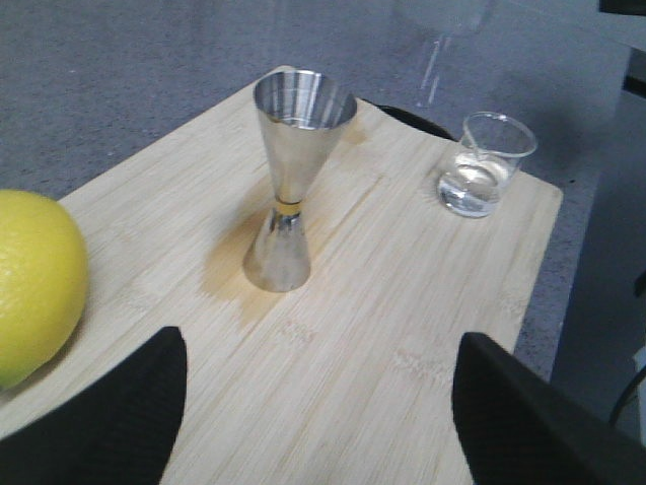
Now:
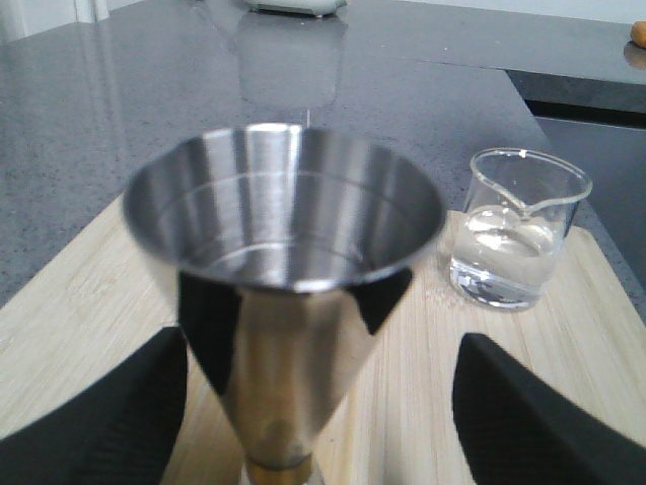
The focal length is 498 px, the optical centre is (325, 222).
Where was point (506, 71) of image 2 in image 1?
[631, 49]
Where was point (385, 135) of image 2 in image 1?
[472, 81]
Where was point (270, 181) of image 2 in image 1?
[304, 93]
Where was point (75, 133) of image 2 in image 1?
[247, 22]
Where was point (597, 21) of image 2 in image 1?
out of view
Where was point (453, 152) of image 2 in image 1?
[518, 110]
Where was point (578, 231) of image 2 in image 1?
[554, 190]
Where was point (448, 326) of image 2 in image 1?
[418, 210]
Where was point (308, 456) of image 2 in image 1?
[293, 203]
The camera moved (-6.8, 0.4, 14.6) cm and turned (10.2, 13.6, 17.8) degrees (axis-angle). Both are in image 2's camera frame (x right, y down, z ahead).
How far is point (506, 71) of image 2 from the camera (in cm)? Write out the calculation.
Match in image 1: (631, 49)
Lens distortion: small
Without the rotation = (631, 49) rotated by (-10.2, -13.6, -17.8) degrees = (434, 98)
Disparity in x = 434 - 506 = -72 px
Pixels from centre = 434 - 325 = 109 px
Depth = (focal length * move right - pixels from centre * move ahead) / disparity = (498 * (-6.8) - 109 * 14.6) / (-72) = (-3386.4 - 1591.4) / (-72) = -4977.8 / (-72) = 69.1 cm
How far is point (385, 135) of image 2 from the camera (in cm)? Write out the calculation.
Match in image 1: (472, 81)
Lens distortion: small
Without the rotation = (472, 81) rotated by (-10.2, -13.6, -17.8) degrees = (315, 157)
Disparity in x = 315 - 385 = -70 px
Pixels from centre = 315 - 325 = -10 px
Depth = (focal length * move right - pixels from centre * move ahead) / disparity = (498 * (-6.8) - (-10) * 14.6) / (-70) = (-3386.4 - (-146)) / (-70) = -3240.4 / (-70) = 46.3 cm
